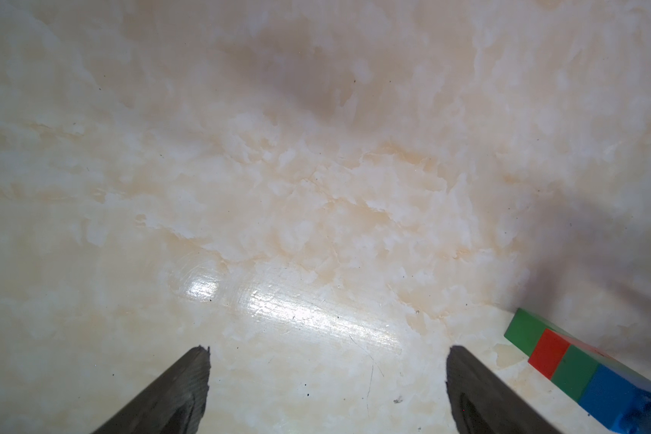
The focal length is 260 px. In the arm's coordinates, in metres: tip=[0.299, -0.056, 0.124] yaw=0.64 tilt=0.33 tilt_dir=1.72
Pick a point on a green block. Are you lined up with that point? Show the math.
Green block: at (526, 328)
Spot straight below the gripper: (300, 261)
Error right in the picture ≈ 0.206 m
Error up in the picture ≈ -0.068 m
Picture right, in the arm's axes = (cos(yaw), sin(yaw)) = (cos(0.64), sin(0.64)) = (0.802, 0.597)
Picture up, in the arm's axes = (-sin(yaw), cos(yaw)) = (-0.597, 0.802)
Move = error right * picture right + error up * picture up = 0.206 * (0.802, 0.597) + (-0.068) * (-0.597, 0.802) = (0.206, 0.068) m
Goal = tip + move = (0.299, -0.056) + (0.206, 0.068) = (0.505, 0.012) m
Distance to move = sqrt(0.206^2 + 0.068^2) = 0.217 m
Lined up (within 0.02 m)? 0.217 >= 0.02, so no
